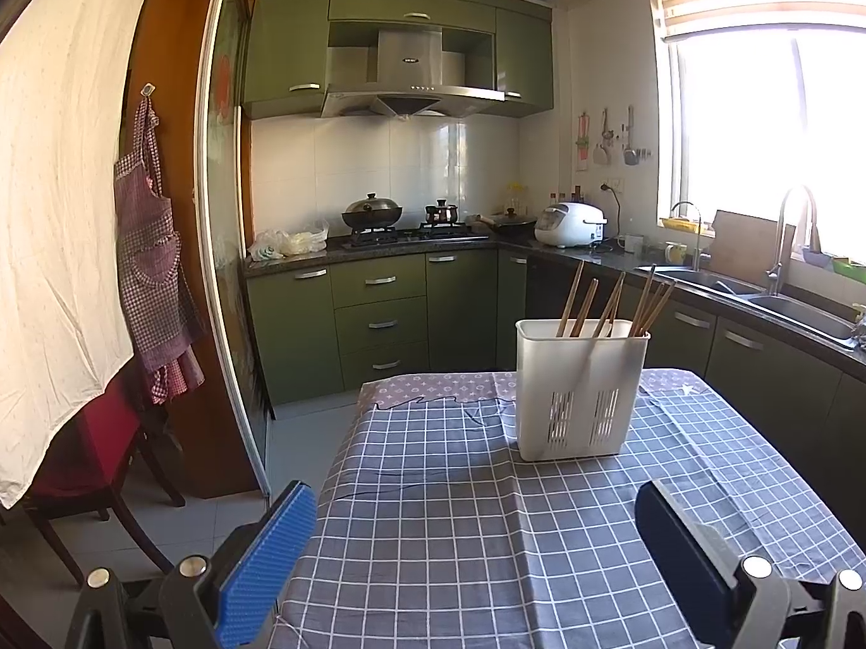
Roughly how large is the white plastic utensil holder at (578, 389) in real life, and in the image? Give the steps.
Actual span: about 15.9 cm
Edges: (582, 325), (582, 456)
Span in the image = 456 - 325 = 131 px
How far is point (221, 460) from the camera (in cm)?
123.7
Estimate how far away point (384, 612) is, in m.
0.272
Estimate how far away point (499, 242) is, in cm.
193.2
